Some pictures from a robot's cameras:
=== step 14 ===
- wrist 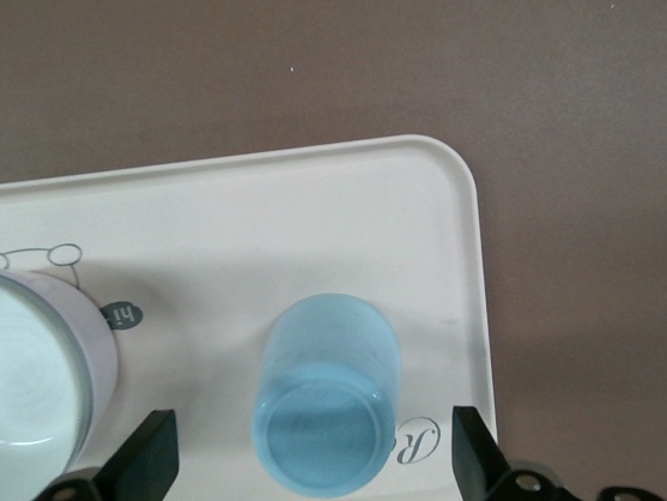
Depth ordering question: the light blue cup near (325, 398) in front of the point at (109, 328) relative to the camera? yep
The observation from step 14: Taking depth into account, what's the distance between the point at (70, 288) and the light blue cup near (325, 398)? Best guess: 16cm.
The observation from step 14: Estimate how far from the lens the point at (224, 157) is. Around 25cm.
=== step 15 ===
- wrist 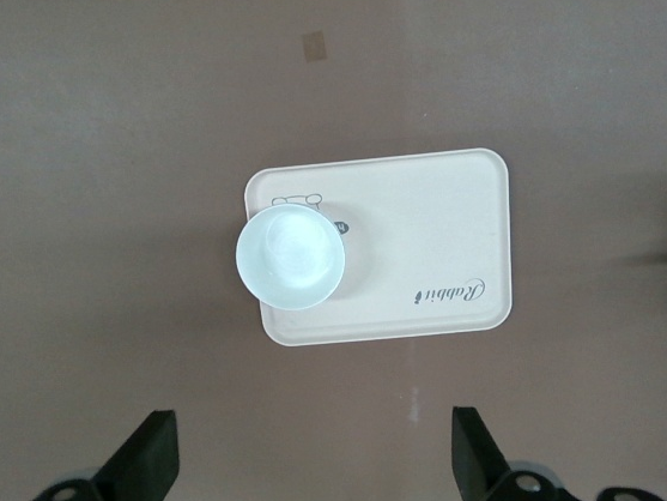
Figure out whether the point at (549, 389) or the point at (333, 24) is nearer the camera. The point at (333, 24).
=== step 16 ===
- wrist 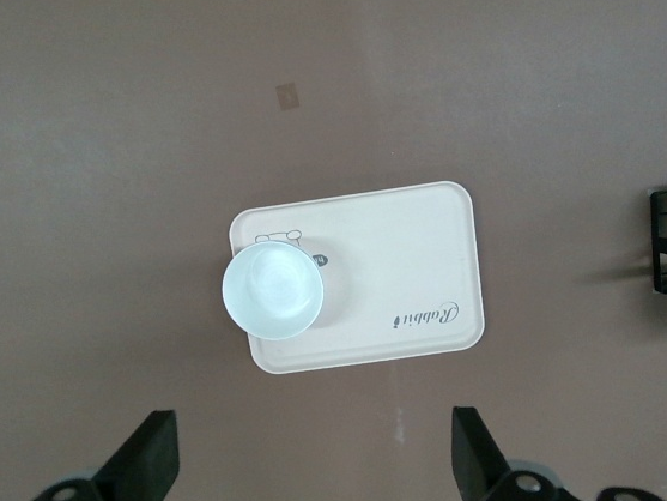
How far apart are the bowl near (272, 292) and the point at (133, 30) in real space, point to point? 36cm or so.
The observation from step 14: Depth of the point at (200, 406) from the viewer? That's 27cm.
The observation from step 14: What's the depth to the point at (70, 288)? Estimated at 25cm.
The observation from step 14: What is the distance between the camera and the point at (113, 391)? Maybe 25cm.
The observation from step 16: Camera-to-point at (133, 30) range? Depth: 56cm.
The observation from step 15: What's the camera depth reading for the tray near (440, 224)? The depth is 55cm.
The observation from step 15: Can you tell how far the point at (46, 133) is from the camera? Estimated at 55cm.
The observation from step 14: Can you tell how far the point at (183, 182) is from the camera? It's about 25cm away.
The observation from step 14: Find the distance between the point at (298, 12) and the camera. It's 24cm away.
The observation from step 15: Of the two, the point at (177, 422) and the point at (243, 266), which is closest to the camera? The point at (243, 266) is nearer the lens.
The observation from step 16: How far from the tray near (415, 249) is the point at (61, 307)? It comes to 47cm.
